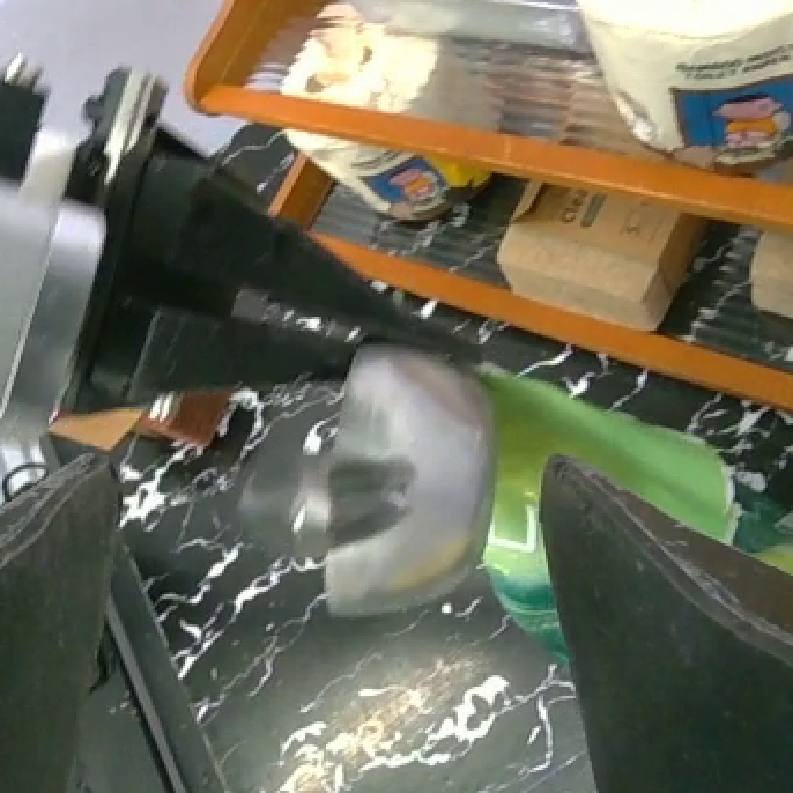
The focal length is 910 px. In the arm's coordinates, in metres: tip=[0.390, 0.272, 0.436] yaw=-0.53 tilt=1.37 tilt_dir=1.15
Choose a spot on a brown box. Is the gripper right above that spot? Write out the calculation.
Brown box: pixel (599, 255)
Going straight down, the gripper lands at: (703, 712)
Error right in the image ≈ -0.004 m
Error up in the image ≈ 0.246 m
Image right, in the arm's axes = (cos(yaw), sin(yaw)) = (cos(-0.53), sin(-0.53)) = (0.863, -0.506)
Image up, in the arm's axes = (-sin(yaw), cos(yaw)) = (0.506, 0.863)
Move = error right × image right + error up × image up = -0.004 × (0.863, -0.506) + 0.246 × (0.506, 0.863) = (0.121, 0.214) m
Goal = tip + move = (0.390, 0.272) + (0.121, 0.214) = (0.511, 0.486) m
Length of the move = √(0.121² + 0.214²) = 0.246 m
Lined up (within 0.02 m)? 0.246 ≥ 0.02, so no
